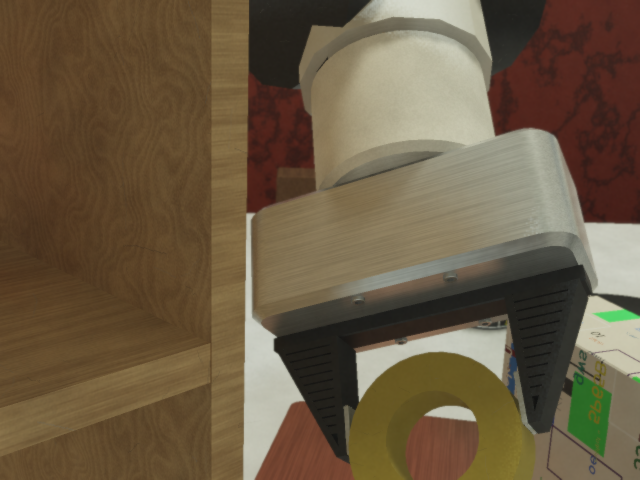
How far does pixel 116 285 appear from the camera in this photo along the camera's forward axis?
260 mm

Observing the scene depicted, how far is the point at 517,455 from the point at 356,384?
73 mm

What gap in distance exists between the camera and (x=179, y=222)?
0.23 meters

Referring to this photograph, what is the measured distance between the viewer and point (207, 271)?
0.22 m

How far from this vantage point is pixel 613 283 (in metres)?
0.96

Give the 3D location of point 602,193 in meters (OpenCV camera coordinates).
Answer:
(1.363, -0.224, 4.000)

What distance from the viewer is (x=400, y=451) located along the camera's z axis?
28.9 cm

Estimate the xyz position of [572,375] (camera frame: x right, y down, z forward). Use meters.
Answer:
(0.122, 0.066, 0.402)

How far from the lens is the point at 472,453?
571 mm

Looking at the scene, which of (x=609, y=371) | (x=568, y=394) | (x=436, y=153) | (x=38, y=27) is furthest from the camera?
(x=568, y=394)

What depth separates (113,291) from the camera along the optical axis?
262 millimetres

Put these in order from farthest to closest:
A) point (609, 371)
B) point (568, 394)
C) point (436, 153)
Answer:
point (568, 394) → point (609, 371) → point (436, 153)

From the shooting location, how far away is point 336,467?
0.55 metres

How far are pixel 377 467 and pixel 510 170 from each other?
0.358 ft

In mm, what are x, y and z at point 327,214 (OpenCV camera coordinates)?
(3, -9, 306)

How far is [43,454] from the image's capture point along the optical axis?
322 millimetres

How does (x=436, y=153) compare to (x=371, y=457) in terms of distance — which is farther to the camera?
(x=436, y=153)

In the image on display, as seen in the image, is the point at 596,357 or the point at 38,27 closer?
the point at 38,27

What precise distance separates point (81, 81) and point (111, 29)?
0.080ft

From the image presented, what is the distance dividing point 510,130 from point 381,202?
3518mm

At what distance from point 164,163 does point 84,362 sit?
0.06 meters

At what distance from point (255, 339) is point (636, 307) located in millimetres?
382

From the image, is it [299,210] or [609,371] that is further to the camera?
[609,371]
